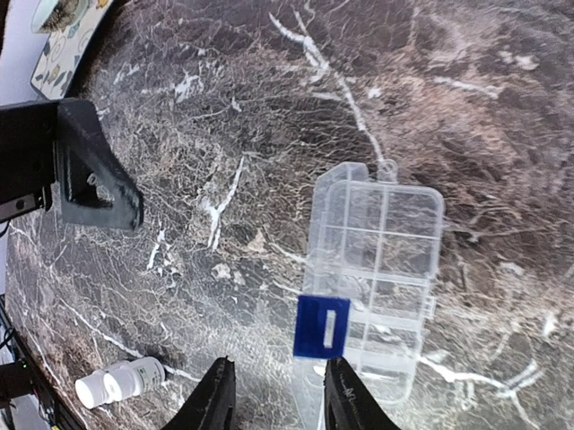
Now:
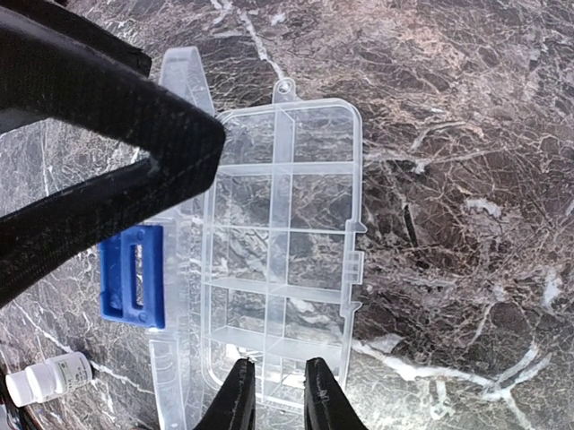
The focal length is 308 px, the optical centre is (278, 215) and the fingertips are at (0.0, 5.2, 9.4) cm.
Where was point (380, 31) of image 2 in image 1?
[458, 124]
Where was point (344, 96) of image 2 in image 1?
[427, 176]
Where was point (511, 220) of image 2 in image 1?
[529, 279]
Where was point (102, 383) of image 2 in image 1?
[175, 385]
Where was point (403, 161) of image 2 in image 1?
[464, 233]
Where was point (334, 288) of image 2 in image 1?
[407, 318]
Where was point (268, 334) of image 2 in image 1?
[353, 348]
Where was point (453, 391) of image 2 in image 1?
[478, 390]
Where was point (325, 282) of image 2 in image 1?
[400, 313]
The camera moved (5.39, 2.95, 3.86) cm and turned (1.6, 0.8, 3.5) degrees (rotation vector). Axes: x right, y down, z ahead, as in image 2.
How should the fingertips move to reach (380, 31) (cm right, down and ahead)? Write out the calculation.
Same point in image 1: (458, 124)
Lens distortion: too large to triangulate
Depth ≈ 12.1 cm
Right of the camera ≈ 4.8 cm
Down from the camera ≈ -8.6 cm
From the fingertips = (right, down, depth) - fingertips = (4.8, -8.6, 12.1) - (0.0, 5.2, 9.4) = (4.8, -13.8, 2.7) cm
Between the fingers? no
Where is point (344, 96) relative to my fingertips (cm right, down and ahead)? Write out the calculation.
Same point in image 1: (427, 176)
Lens distortion: significant, but it mostly cancels in the depth
Without the rotation = (427, 176) rotated by (-1.6, -0.8, -3.5) degrees = (419, 176)
Shift in y = 176 - 96 = 80 px
Pixels from centre = 176 - 215 = -39 px
Depth = (focal length · move down - pixels from centre · move ahead) / shift = (308 · 2.95 - (-39) · 3.86) / 80 = (908.6 - (-150.54)) / 80 = 1059.14 / 80 = 13.2 cm
Right of the camera ≈ 3.0 cm
Down from the camera ≈ -5.5 cm
From the fingertips = (right, down, depth) - fingertips = (3.0, -5.5, 13.2) - (0.0, 5.2, 9.4) = (3.0, -10.7, 3.8) cm
Between the fingers? no
